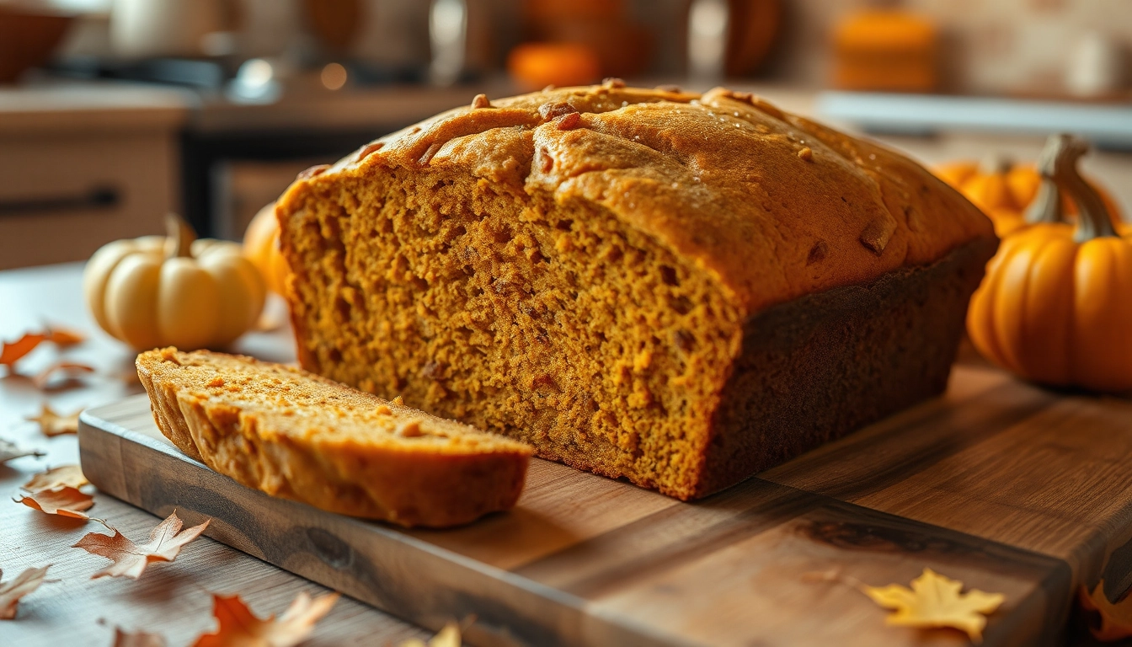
nearest pick (pixel x=995, y=515, the small pumpkin located at x=1007, y=190): Pixel x=995, y=515
nearer item, the white pumpkin located at x=173, y=290 vs the bread slice on board located at x=328, y=440: The bread slice on board
camera-to-pumpkin bread loaf located at x=634, y=279 distance: 43 centimeters
nearer the camera, pixel x=268, y=161 or pixel x=503, y=509: Pixel x=503, y=509
camera-to-orange maple leaf located at x=143, y=553 distance: 41 centimeters
Euclidean the small pumpkin located at x=1007, y=190–the pumpkin bread loaf located at x=634, y=279: 26 centimeters
pixel x=758, y=225 observed depth: 43 centimeters
line length the orange maple leaf located at x=143, y=553 to the bread slice on board located at x=328, y=440: 6 centimeters
